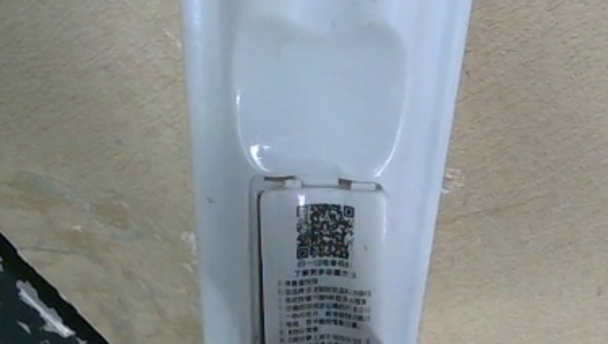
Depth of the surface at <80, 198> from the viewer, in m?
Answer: Close to 0.160 metres.
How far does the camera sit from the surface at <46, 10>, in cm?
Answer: Somewhere near 13.9 centimetres.
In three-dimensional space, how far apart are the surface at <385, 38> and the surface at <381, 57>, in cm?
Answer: Somewhere around 0.3 centimetres.
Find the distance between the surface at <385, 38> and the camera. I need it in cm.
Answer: It's roughly 11.5 centimetres from the lens.
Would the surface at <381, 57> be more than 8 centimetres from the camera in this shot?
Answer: Yep.
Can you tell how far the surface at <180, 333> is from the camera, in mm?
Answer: It's about 179 millimetres away.
